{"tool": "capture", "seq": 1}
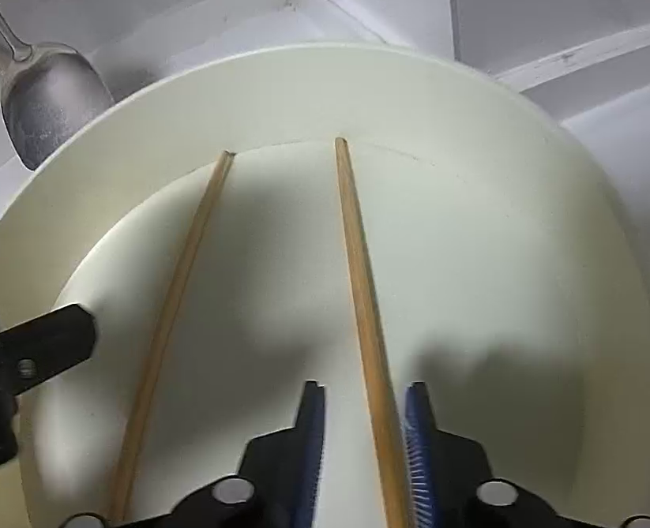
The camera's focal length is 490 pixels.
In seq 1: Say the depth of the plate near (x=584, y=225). Maybe 0.147 metres.
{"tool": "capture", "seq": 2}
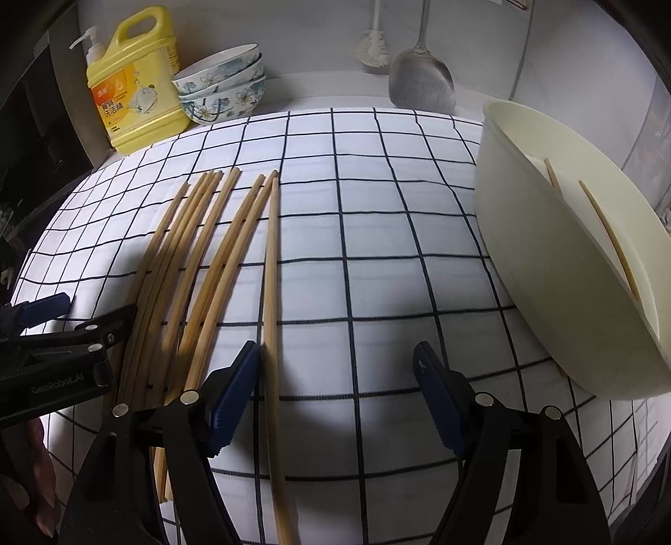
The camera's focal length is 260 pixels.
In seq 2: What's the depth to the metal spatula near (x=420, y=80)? It's roughly 0.235 metres from the lens.
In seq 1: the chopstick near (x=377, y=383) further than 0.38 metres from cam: no
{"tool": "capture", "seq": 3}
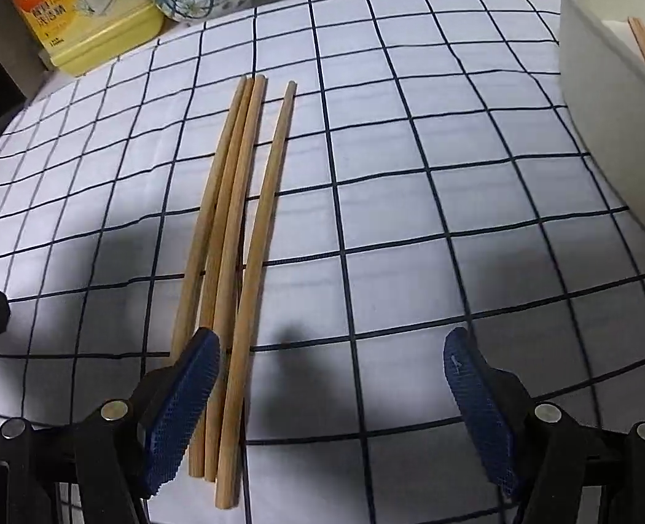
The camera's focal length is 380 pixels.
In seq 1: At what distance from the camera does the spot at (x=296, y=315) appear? Roughly 0.201 metres.
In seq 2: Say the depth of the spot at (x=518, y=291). 0.121 metres, roughly.
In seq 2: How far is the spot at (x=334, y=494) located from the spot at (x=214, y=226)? I'd say 0.178 metres.
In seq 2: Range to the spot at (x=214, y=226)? Maybe 0.166 metres.
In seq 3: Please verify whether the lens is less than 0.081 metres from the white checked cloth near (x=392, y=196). no
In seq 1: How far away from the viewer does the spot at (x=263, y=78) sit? 0.227 metres, roughly.
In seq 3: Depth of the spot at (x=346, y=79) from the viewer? Roughly 0.222 metres.
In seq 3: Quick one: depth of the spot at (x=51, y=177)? About 0.238 metres.
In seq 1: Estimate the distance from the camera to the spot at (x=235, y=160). It's 0.257 metres away.
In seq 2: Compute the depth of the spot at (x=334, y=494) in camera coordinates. Looks like 0.086 metres.
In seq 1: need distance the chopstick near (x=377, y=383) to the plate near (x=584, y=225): It comes to 0.094 metres.
